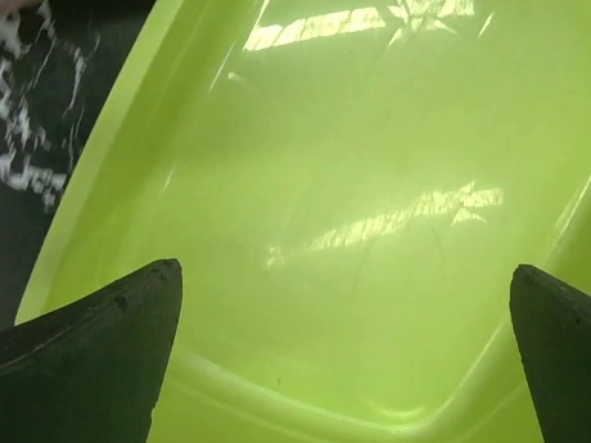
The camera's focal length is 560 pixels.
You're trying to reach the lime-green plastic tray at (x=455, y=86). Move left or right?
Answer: My answer: right.
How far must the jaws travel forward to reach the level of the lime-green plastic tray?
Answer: It's 6.8 in.
